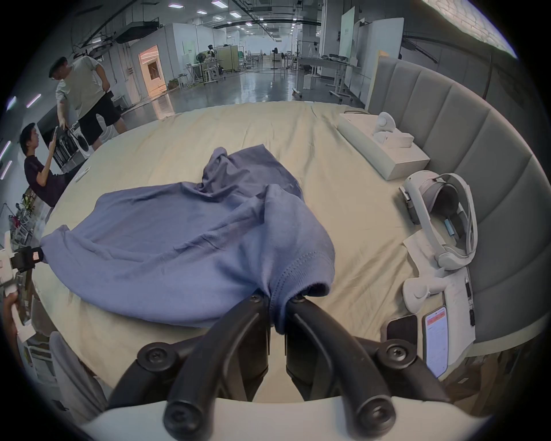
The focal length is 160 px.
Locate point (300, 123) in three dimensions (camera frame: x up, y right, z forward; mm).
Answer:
(356, 91, 530)

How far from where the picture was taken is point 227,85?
3.173m

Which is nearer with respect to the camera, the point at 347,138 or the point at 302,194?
the point at 302,194

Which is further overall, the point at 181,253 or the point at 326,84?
the point at 326,84

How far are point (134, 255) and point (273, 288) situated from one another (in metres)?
0.303

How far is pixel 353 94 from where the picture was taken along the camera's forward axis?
8.800ft

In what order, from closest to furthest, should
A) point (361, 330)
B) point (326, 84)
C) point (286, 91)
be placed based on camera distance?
point (361, 330) < point (286, 91) < point (326, 84)

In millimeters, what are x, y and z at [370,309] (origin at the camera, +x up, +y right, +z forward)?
(-141, 151, 207)

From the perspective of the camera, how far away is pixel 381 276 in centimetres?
23.6

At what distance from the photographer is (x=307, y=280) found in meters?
0.097

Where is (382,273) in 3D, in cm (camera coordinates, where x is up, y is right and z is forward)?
(-9.3, 19.0, 23.9)

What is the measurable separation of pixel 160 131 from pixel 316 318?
0.893 meters

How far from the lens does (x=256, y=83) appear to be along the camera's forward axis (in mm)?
3153

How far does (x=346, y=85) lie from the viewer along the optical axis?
9.712 feet

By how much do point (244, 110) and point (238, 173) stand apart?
507mm

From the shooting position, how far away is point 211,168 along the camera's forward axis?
31.4cm

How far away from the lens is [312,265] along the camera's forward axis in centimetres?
10.2

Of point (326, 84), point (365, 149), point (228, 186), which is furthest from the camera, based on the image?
point (326, 84)

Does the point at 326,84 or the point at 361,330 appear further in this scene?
the point at 326,84

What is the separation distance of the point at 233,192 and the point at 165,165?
0.963 feet

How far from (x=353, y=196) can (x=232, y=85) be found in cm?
457.5

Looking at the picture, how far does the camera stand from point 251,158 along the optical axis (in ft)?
1.183

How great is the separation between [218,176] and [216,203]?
2.35 inches
